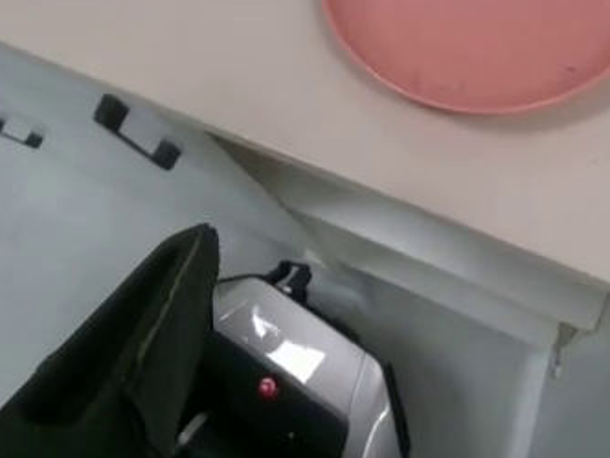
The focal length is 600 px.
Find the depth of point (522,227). 28.1 cm or so.
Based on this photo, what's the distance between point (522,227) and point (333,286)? That's roughly 82.1 cm.
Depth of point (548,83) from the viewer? The camera is 29.6 cm from point (548,83).
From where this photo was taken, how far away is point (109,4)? Depth: 37.7 cm.
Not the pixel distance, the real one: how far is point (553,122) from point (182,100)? Straight line: 19.9 cm.
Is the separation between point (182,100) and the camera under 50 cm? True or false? true
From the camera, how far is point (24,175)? 137.3 cm or so.
